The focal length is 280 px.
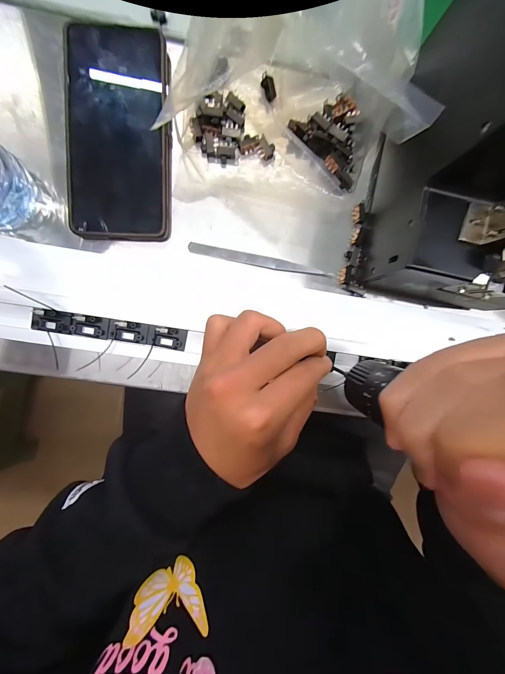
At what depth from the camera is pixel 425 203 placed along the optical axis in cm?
18.0

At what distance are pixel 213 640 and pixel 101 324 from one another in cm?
22.0

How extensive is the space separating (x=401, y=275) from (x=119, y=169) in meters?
0.245

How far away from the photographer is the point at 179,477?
17.4cm

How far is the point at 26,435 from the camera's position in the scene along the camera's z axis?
932 millimetres

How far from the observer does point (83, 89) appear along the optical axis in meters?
0.224

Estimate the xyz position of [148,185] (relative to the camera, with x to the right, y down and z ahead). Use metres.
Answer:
(-0.086, -0.125, 0.231)

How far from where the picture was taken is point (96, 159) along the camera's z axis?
0.748 ft

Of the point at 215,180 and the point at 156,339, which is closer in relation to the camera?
the point at 156,339

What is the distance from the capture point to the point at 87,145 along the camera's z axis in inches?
8.93

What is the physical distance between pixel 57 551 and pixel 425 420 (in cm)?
23.7

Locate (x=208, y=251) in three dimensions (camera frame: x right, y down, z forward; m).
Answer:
(-0.039, -0.076, 0.247)

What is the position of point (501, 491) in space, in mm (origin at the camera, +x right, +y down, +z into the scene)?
(69, 43, 77)

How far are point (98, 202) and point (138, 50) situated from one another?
127mm

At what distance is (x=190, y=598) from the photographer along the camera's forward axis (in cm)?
17.5

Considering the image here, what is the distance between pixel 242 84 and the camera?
23.9cm

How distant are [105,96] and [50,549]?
33.7 cm

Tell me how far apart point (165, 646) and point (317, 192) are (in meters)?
0.329

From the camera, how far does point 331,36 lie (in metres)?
0.231

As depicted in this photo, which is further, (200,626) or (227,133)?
(227,133)
